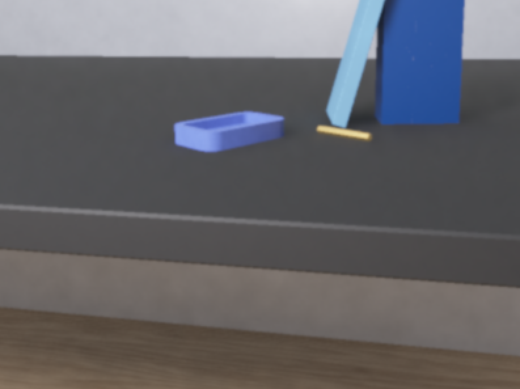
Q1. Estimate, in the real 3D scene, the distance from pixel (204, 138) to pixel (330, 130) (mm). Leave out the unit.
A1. 125

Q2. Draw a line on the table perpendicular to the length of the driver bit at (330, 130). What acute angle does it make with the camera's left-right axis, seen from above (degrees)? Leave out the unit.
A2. 44

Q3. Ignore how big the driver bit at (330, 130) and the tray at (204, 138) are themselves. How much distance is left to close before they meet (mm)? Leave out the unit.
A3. 32

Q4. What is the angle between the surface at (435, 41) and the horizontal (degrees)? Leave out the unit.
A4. 90

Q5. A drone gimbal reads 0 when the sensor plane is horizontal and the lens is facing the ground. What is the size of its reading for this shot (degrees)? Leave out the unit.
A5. 73

